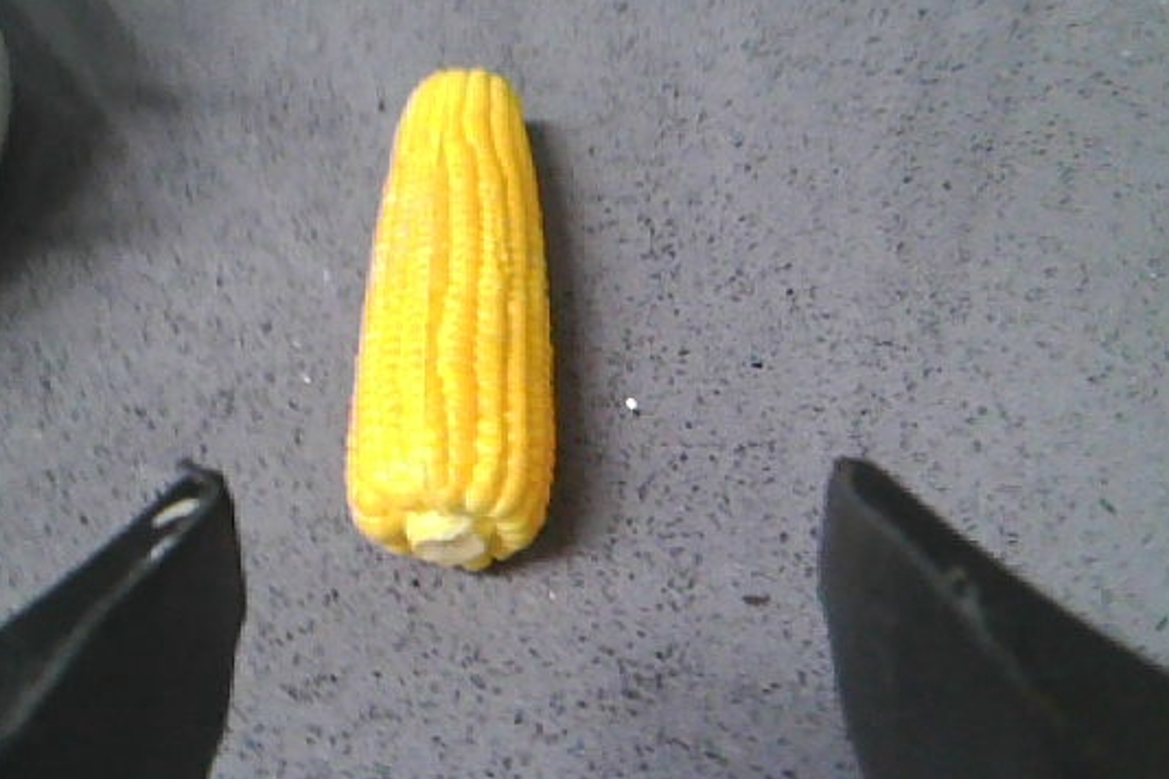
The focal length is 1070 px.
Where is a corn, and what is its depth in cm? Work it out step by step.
Pixel: (454, 370)
Edge pixels: (364, 313), (548, 324)
Apparent size = √((548 − 364)² + (324 − 313)²) = 184 px
Actual size ≈ 4.8 cm
Distance = focal length × actual size / apparent size = 1070 × 4.8 / 184 = 27.9 cm
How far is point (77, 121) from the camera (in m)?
0.409
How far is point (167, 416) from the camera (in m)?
0.321
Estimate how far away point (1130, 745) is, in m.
0.065
